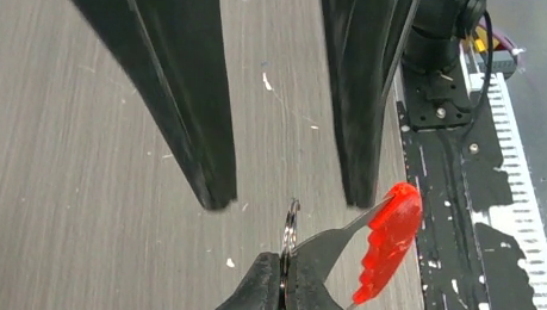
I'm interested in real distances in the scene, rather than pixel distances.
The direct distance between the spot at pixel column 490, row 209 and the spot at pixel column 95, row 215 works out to 42.6 centimeters.
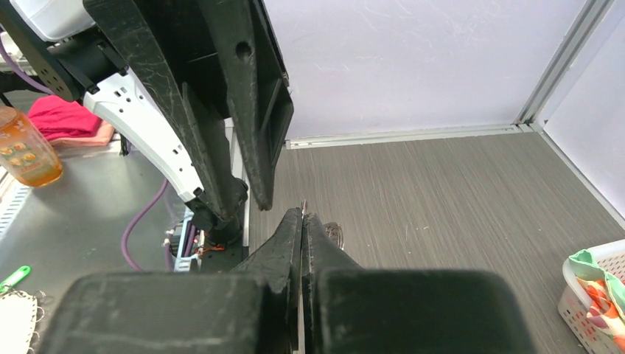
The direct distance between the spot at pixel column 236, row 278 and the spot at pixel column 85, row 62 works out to 48.4 centimeters.
